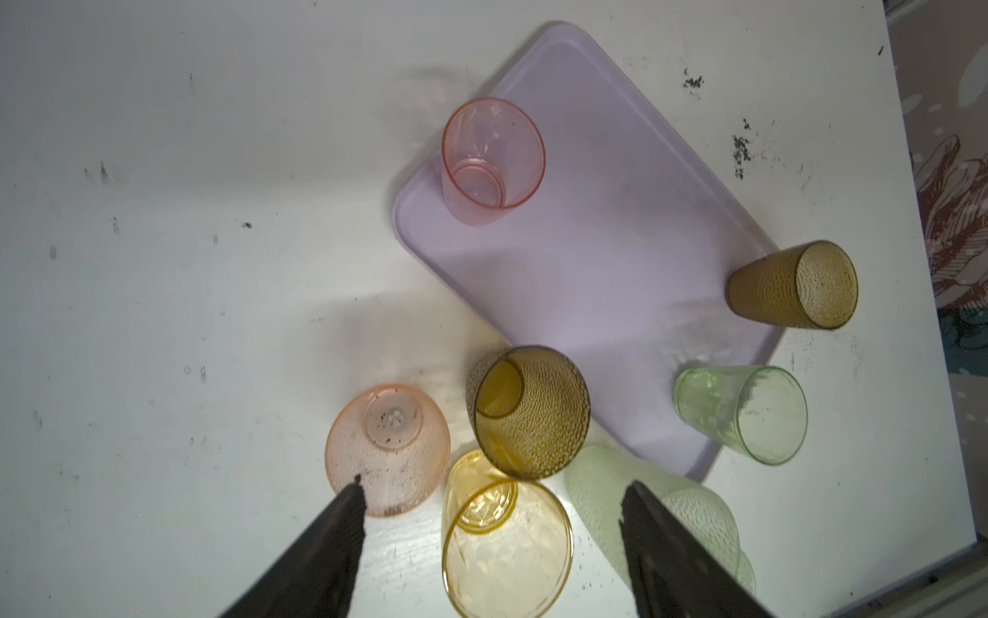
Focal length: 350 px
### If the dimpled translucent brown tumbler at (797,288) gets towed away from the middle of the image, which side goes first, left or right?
Right.

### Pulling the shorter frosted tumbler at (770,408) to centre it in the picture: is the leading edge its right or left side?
Left.

